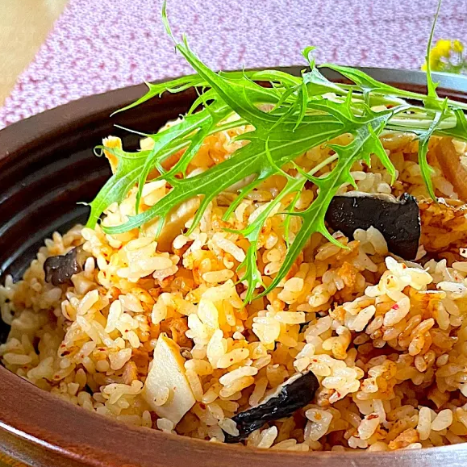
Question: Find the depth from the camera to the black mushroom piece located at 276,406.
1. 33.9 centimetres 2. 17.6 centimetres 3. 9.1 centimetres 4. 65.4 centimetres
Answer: 1

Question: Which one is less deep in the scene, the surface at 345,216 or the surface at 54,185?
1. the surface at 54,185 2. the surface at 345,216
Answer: 2

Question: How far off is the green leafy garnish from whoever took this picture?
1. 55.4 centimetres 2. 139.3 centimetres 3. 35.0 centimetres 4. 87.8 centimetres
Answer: 3

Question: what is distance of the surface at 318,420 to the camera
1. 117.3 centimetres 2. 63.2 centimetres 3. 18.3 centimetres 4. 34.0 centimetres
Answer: 4

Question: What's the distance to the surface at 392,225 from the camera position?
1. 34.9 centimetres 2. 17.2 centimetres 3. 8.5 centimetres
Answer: 1

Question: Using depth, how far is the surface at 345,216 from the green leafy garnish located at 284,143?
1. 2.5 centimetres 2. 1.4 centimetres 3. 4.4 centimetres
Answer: 1

